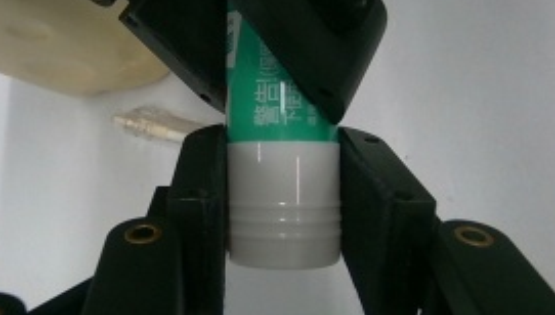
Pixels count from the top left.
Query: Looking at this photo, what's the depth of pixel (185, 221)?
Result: ~6.8 centimetres
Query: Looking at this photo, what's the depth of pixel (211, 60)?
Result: ~10.8 centimetres
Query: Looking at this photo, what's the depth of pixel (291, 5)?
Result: ~7.0 centimetres
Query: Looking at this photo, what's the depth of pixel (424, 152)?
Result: ~17.8 centimetres
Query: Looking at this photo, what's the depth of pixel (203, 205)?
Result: ~6.7 centimetres
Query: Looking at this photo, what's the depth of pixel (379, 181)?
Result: ~7.3 centimetres
